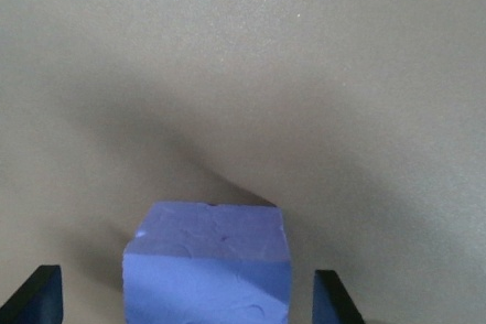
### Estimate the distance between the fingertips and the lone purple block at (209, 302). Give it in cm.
1.3 cm

